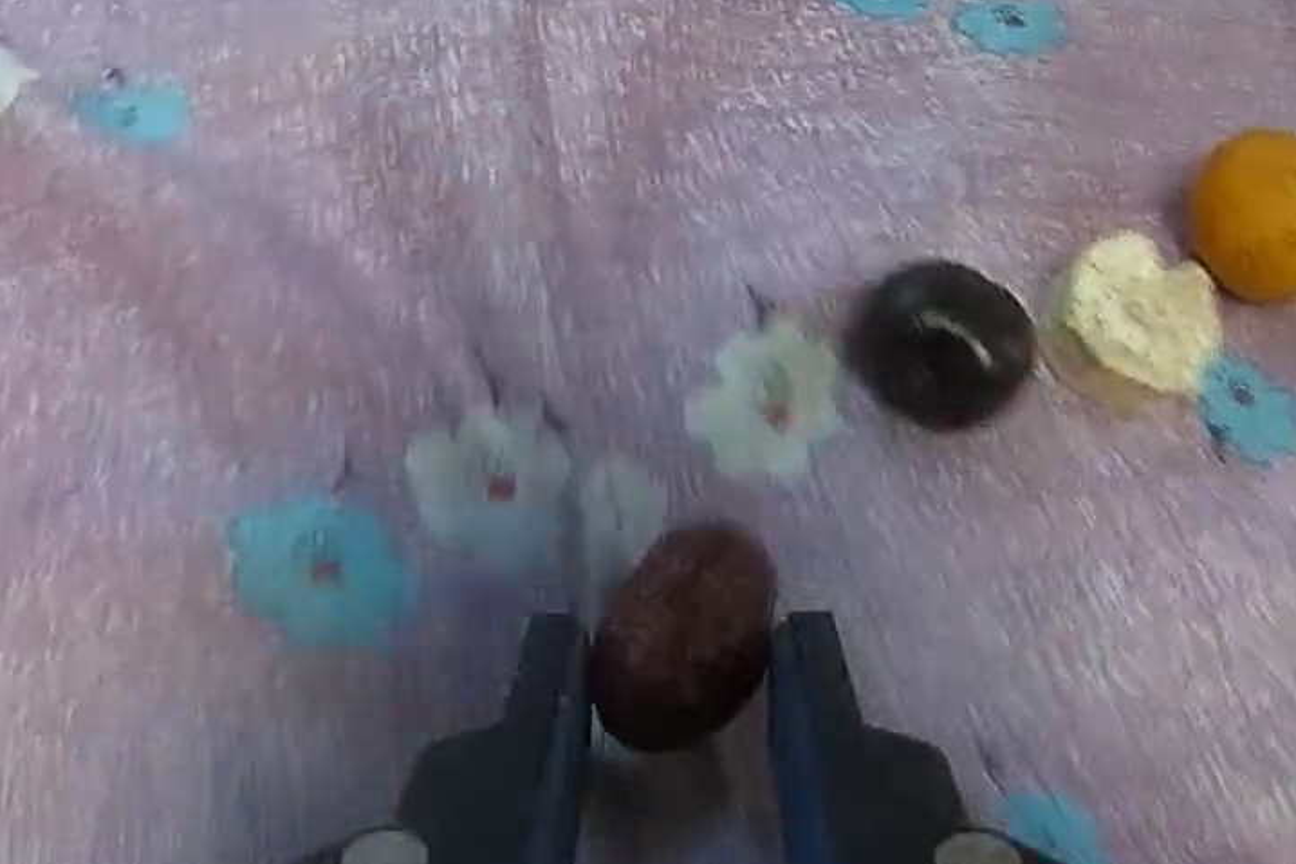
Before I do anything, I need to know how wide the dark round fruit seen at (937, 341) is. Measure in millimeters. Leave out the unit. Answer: 26
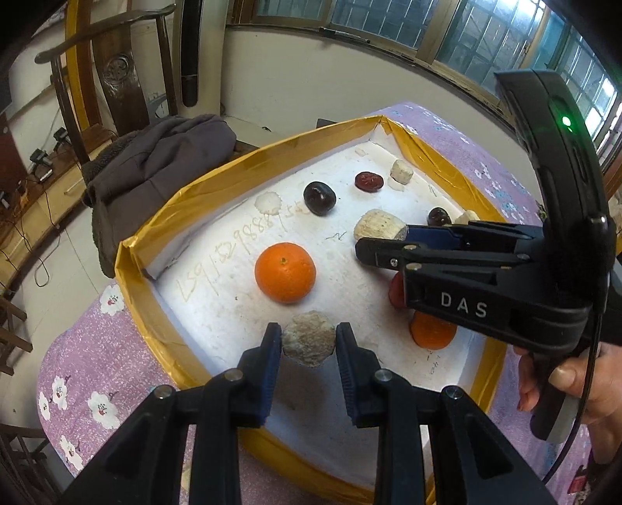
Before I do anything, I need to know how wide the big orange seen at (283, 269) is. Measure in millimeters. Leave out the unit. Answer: 34
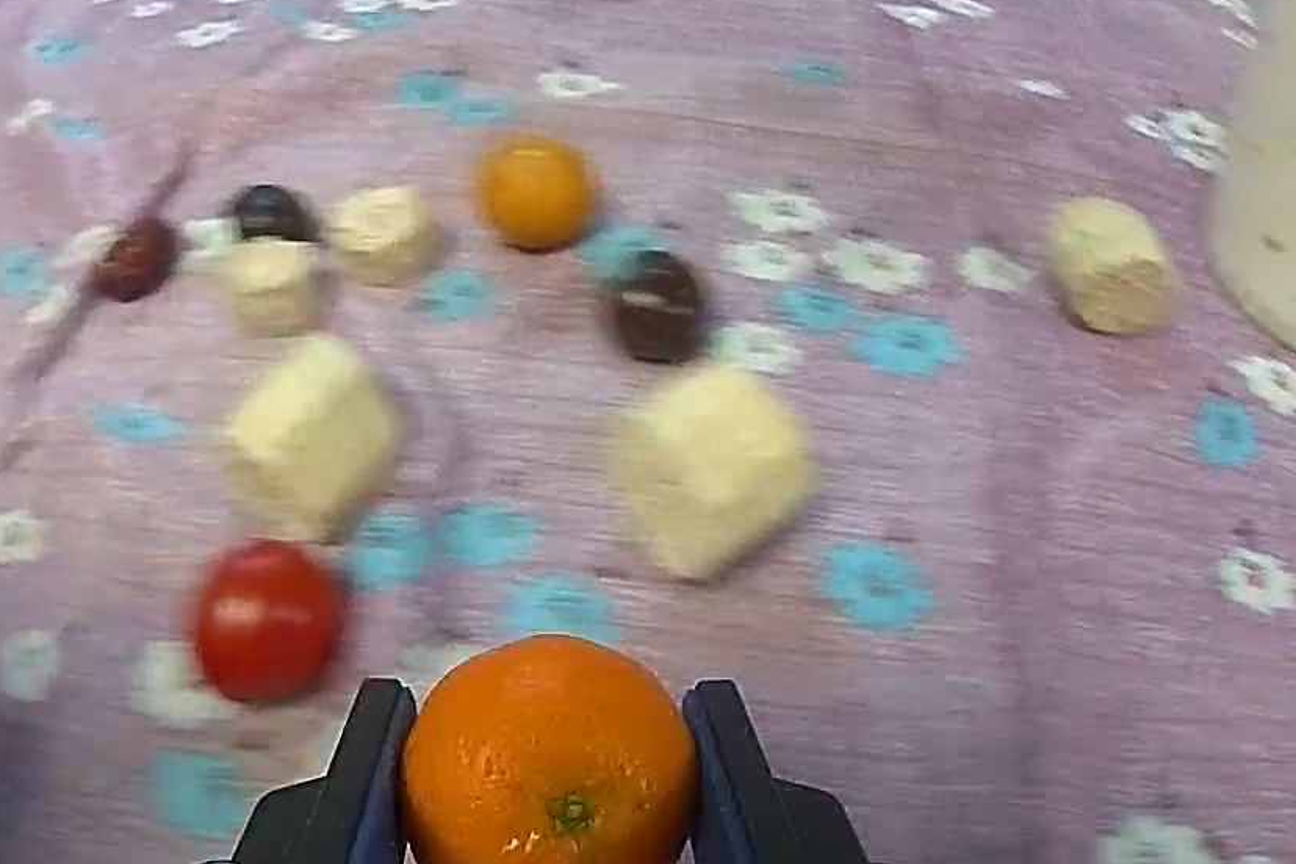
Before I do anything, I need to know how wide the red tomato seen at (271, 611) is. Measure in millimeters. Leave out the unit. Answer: 27
